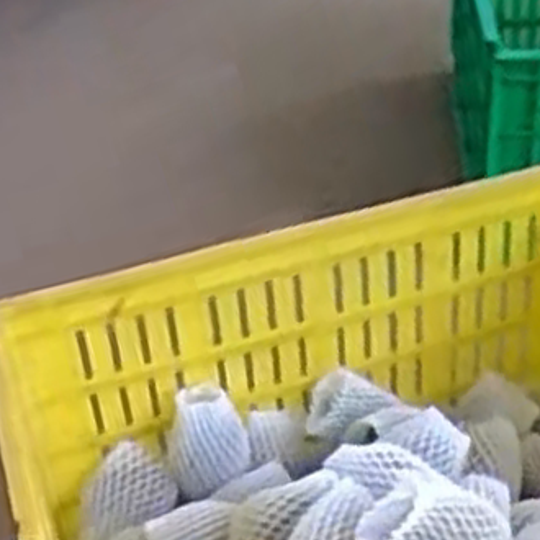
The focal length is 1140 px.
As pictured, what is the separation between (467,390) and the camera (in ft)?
3.170

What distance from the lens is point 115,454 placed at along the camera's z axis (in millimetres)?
870

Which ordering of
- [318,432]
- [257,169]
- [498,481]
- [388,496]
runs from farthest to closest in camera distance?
[257,169] → [318,432] → [498,481] → [388,496]

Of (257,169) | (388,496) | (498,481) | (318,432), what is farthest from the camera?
(257,169)

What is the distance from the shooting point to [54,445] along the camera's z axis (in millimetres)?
856

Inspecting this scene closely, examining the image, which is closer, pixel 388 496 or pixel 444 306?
pixel 388 496

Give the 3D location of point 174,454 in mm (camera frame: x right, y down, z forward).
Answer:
(-71, 136, 847)

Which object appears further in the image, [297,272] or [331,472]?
[297,272]

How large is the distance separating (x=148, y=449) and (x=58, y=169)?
0.843m

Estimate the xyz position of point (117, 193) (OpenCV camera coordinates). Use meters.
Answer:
(-0.227, -0.113, 1.688)

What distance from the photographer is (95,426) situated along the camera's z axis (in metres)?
0.861

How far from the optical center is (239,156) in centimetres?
165.9

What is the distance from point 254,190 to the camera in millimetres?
1702

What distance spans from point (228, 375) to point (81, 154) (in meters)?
0.830

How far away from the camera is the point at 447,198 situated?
0.855 meters

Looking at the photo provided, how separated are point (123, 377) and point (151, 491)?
0.092m

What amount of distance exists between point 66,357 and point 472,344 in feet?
1.109

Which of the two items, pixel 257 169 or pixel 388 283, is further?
pixel 257 169

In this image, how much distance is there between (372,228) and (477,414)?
0.198 meters

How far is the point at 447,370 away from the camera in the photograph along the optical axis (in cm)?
95.2

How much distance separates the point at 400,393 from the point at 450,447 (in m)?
0.162

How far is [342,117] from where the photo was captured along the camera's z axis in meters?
1.563

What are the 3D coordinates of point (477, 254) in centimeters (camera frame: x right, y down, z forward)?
(16.3, -1.2, 89.5)
